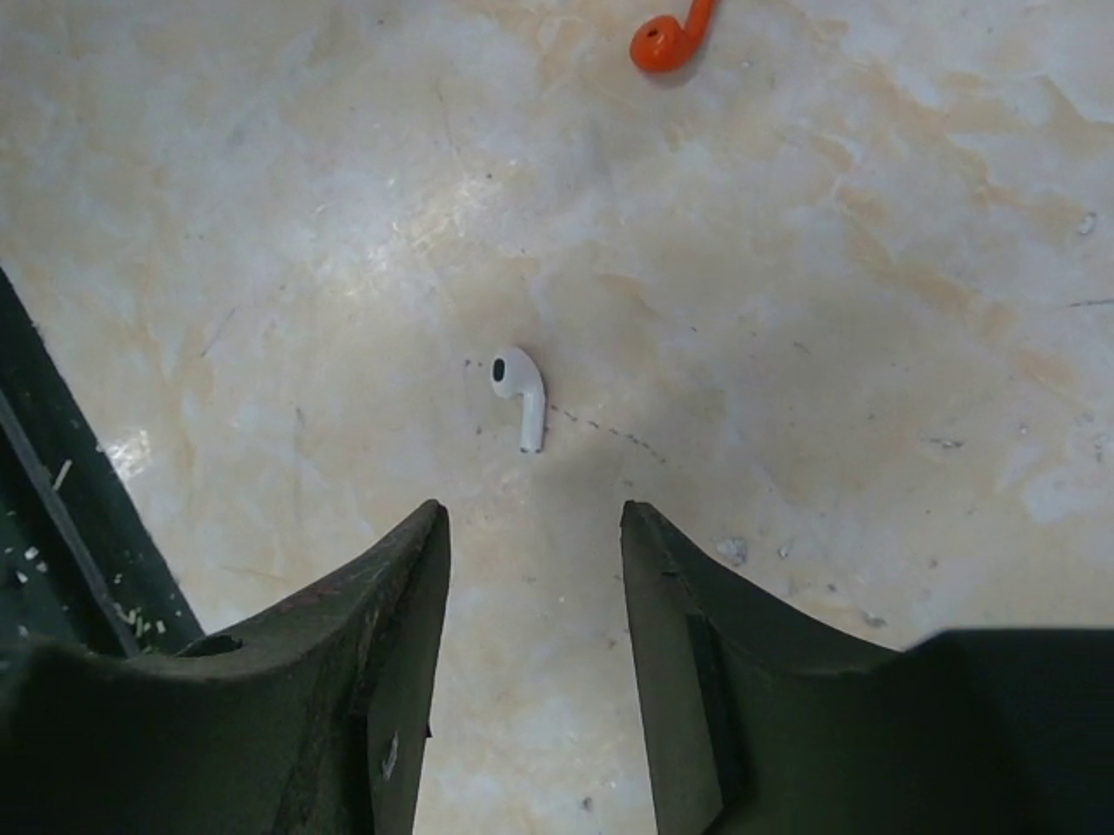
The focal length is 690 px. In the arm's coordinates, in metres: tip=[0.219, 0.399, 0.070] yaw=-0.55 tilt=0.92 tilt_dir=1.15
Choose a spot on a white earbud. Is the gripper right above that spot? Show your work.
White earbud: pixel (516, 374)
Spot straight below the gripper: (573, 497)
Error right in the picture ~ -0.016 m
Error up in the picture ~ 0.036 m
Picture right, in the arm's axes = (cos(yaw), sin(yaw)) = (cos(-0.55), sin(-0.55)) = (0.853, -0.523)
Picture up, in the arm's axes = (-sin(yaw), cos(yaw)) = (0.523, 0.853)
Move = error right * picture right + error up * picture up = -0.016 * (0.853, -0.523) + 0.036 * (0.523, 0.853) = (0.005, 0.039) m
New position = tip + move = (0.219, 0.399) + (0.005, 0.039) = (0.224, 0.438) m
Length of the move = sqrt(0.005**2 + 0.039**2) = 0.039 m
Lined up (within 0.02 m)? 0.039 >= 0.02, so no
